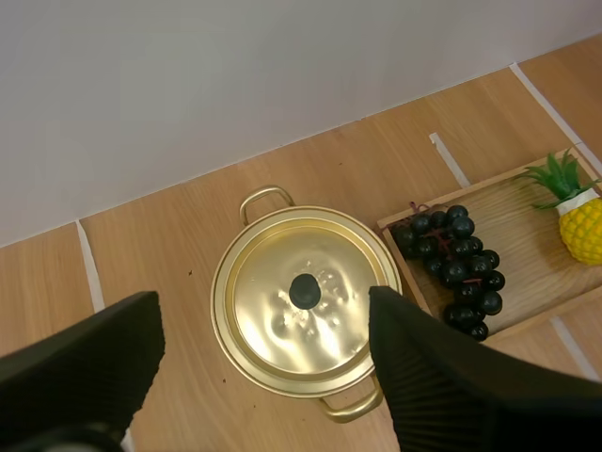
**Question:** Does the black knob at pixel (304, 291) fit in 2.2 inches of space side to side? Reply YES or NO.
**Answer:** YES

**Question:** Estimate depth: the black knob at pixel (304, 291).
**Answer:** The black knob at pixel (304, 291) has a depth from the camera of 31.1 centimeters.

